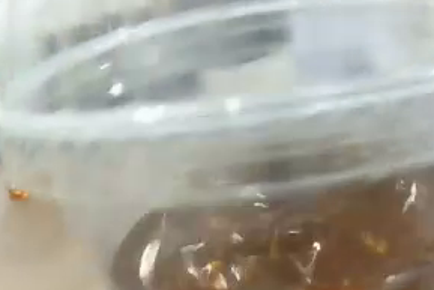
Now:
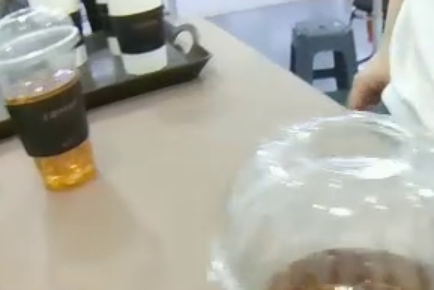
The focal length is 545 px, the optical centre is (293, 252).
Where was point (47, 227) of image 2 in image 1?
out of view
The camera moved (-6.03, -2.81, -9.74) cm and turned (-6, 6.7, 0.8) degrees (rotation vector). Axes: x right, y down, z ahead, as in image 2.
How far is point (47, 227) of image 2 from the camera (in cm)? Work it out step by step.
Same point in image 1: out of view, so can't triangulate
Depth by eye ~ 45.7 cm
